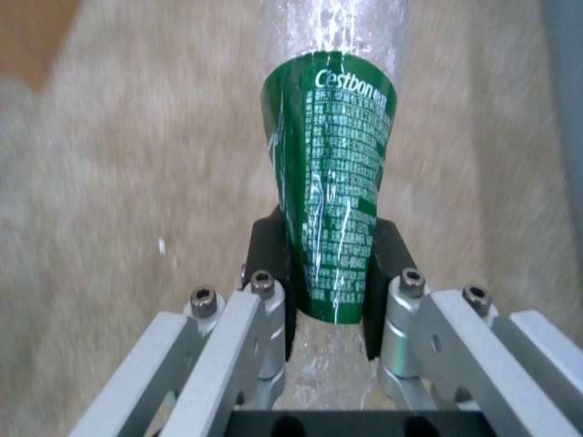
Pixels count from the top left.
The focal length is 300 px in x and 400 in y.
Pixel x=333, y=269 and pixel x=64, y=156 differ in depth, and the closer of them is pixel x=333, y=269.
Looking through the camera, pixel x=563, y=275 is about 0.404 m away.
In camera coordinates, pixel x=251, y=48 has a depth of 0.511 m.
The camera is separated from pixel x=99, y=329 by 0.370 m.
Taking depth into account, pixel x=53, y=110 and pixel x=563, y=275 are 0.769 m apart.
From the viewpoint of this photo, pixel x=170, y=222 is 0.414 m away.
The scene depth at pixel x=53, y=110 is 0.461 m.
